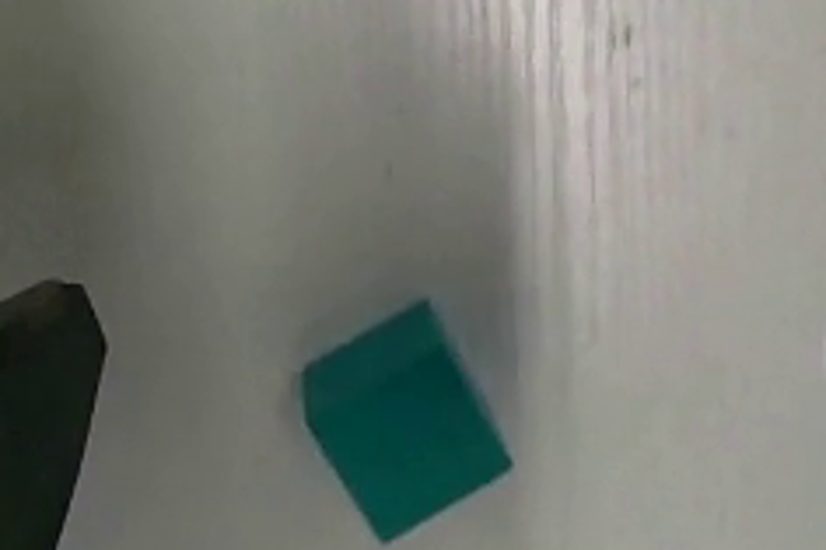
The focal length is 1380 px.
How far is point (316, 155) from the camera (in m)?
0.23
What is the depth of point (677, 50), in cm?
23.9
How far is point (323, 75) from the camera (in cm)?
22.8
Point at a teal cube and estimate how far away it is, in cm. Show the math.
Pixel: (397, 418)
Edge pixels: (356, 342), (448, 507)
Apparent size = sqrt((448 - 356)**2 + (507 - 342)**2) = 189 px
Real size ~ 3.1 cm
Distance from the camera = focal length * real size / apparent size = 1380 * 3.1 / 189 = 22.6 cm
